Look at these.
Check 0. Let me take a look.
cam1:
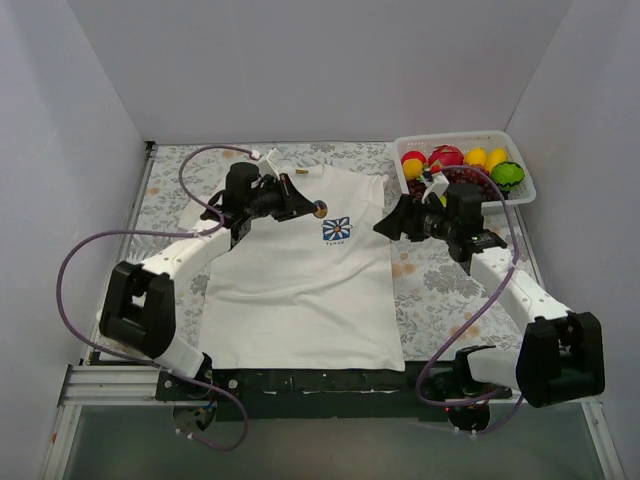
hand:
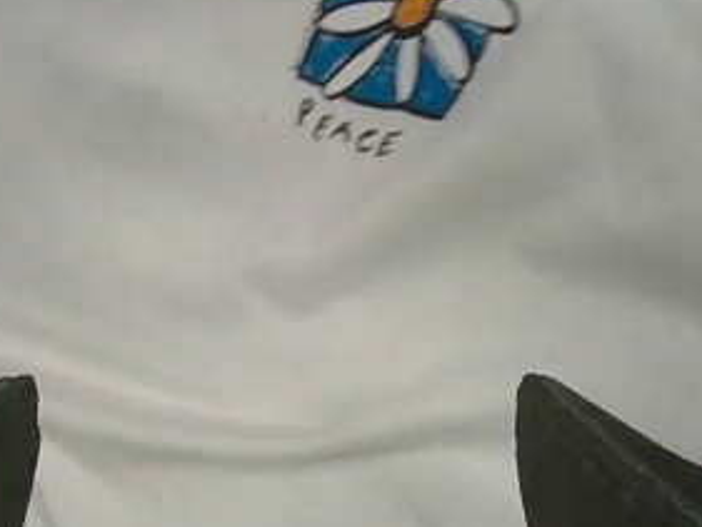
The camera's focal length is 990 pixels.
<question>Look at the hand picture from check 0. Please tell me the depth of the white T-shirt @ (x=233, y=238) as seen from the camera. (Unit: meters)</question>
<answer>0.359</answer>
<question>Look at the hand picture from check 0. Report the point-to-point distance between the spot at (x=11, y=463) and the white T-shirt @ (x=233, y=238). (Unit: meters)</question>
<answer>0.231</answer>
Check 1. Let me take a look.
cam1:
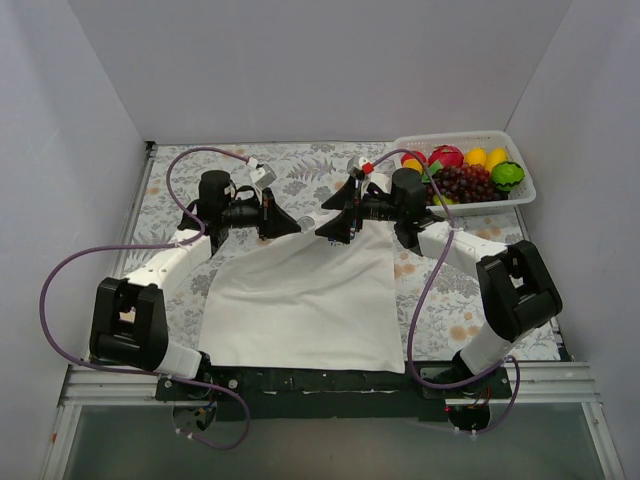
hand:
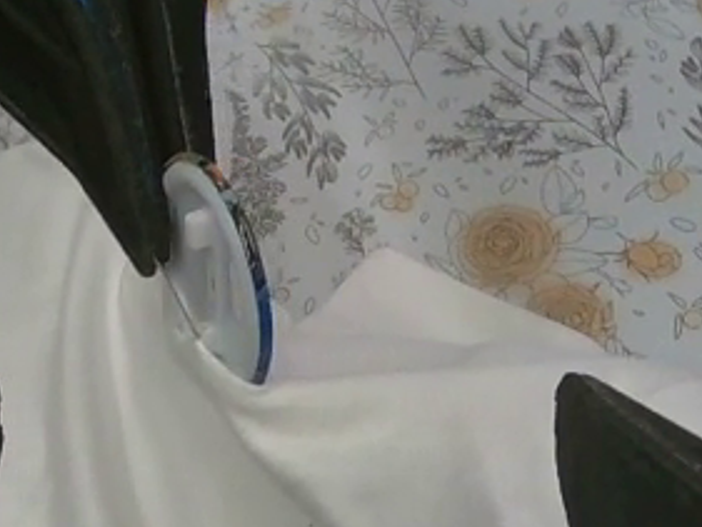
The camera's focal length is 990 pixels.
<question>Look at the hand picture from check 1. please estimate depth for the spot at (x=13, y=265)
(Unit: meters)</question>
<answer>0.443</answer>
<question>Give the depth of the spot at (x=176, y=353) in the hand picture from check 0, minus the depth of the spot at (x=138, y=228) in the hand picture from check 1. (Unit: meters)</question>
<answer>0.187</answer>
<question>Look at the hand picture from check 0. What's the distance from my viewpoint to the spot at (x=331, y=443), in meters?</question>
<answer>0.321</answer>
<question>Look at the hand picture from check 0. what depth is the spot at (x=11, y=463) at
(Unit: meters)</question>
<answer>0.131</answer>
